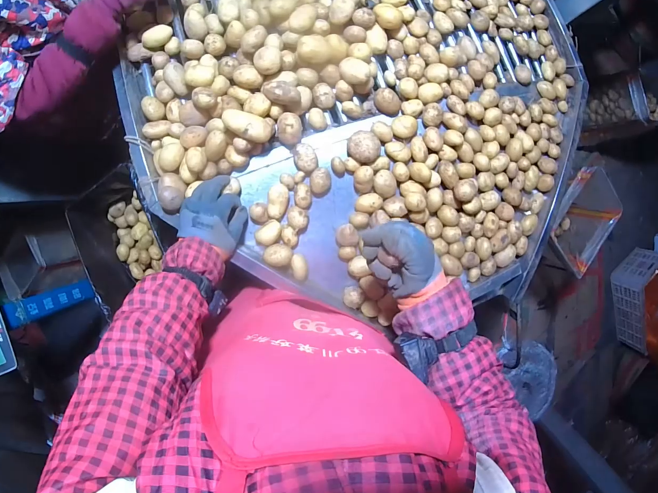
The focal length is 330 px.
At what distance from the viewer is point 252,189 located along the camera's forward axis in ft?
1.90

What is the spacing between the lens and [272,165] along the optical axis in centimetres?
57.9

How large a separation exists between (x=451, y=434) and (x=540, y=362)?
4.400 feet

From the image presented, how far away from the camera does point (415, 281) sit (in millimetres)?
390

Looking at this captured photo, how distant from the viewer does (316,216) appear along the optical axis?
0.60 meters

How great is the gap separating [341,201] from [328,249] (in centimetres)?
9.2

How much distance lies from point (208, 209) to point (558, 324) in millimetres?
1675

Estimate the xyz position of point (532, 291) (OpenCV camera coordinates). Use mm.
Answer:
(979, 221, 1344)

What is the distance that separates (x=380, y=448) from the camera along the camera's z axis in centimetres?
18.5

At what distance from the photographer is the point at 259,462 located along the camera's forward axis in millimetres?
176

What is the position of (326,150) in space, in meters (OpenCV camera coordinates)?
(-0.004, -0.171, 0.564)

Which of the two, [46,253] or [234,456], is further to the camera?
[46,253]

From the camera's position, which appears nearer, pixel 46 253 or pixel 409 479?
pixel 409 479

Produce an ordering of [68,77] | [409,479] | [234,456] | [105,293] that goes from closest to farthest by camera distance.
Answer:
1. [409,479]
2. [234,456]
3. [68,77]
4. [105,293]

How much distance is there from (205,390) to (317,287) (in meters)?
0.38

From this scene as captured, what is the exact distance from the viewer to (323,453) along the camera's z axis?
0.18 meters

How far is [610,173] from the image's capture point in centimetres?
127.4

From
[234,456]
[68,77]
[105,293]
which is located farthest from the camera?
[105,293]

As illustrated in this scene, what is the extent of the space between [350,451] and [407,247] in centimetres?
24.9

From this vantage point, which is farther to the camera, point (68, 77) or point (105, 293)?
point (105, 293)

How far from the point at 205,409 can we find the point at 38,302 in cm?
82.4

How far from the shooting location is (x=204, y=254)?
1.551 feet

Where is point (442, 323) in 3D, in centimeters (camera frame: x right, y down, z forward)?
(13.9, 9.4, 37.6)
